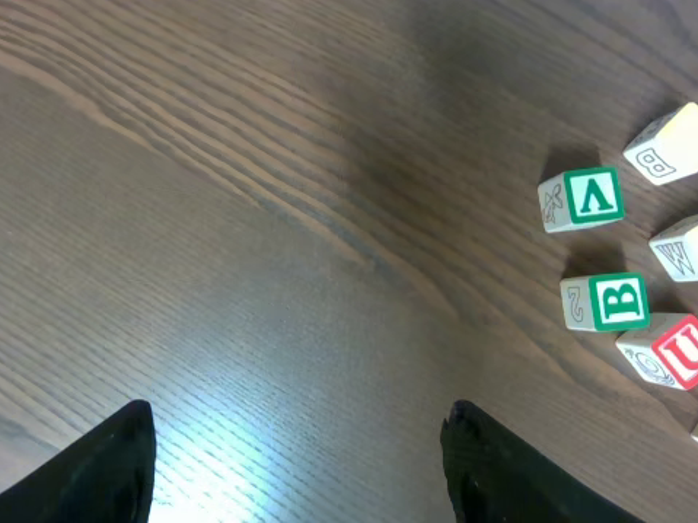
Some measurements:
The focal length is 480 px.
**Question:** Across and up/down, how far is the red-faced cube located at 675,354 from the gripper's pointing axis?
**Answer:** right 20.4 cm / down 8.3 cm

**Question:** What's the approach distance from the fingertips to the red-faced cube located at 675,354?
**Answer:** roughly 13.3 cm

